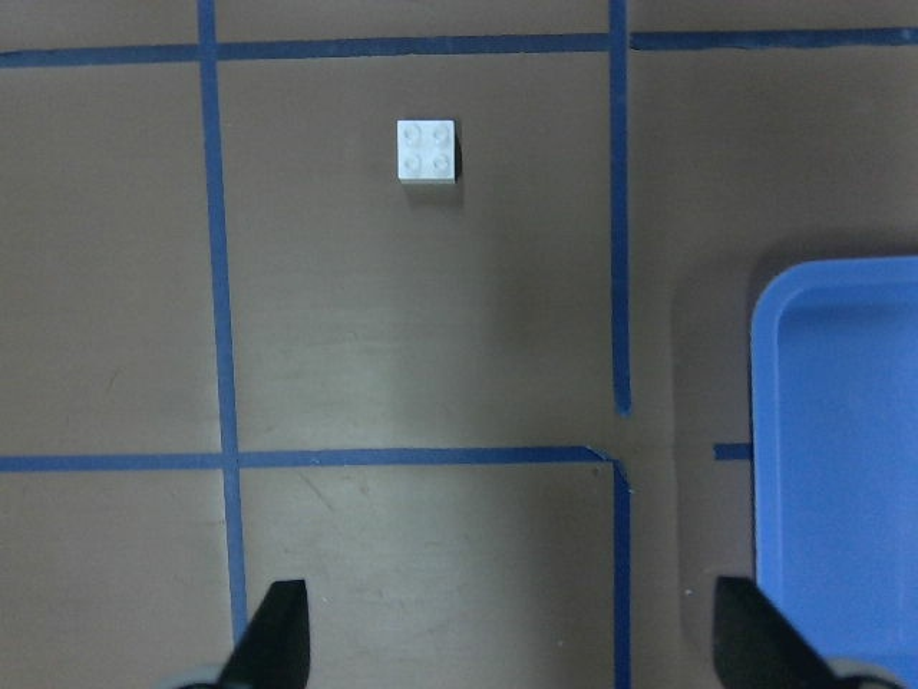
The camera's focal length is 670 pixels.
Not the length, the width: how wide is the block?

1.3 inches

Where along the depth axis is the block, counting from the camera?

14.8 inches

